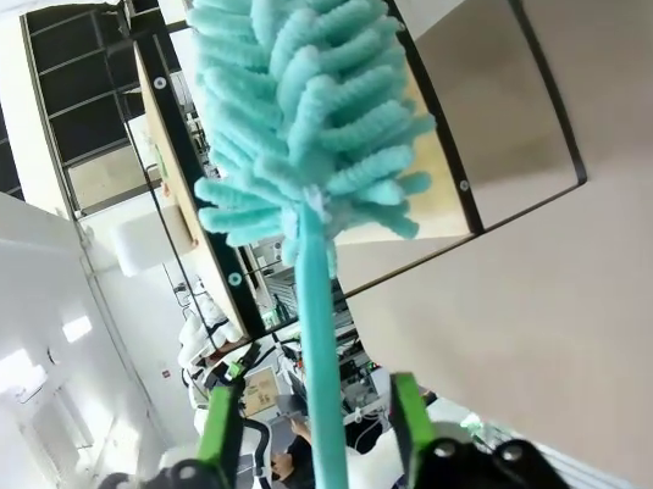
Say how far the point at (310, 157) is from the point at (49, 132). Measure in m. Roughly is fine.
Answer:
Roughly 6.7m in a straight line.
If you measured straight from the point at (98, 368) to the point at (514, 361) with a ruler, what would you get in m? Roughly is fine.
Answer:
That's roughly 4.8m.
Tell me the distance between the point at (142, 393) and the point at (553, 482). Measure in m. Roughly is fine.
Answer:
Roughly 6.7m in a straight line.
What distance is the point at (514, 361) from the camera at in m? Roughly is fine.
Answer:
Maybe 0.6m.
The point at (55, 59) and the point at (98, 368): which one is nearer to the camera?
Answer:
The nearer one is the point at (98, 368).
How far does the camera sit from the point at (49, 132) in m? Roughly is fine.
Answer:
Maybe 5.3m.
Is it the case that the point at (142, 393) lies farther from the camera than the point at (553, 482)? Answer yes or no.
Answer:
Yes
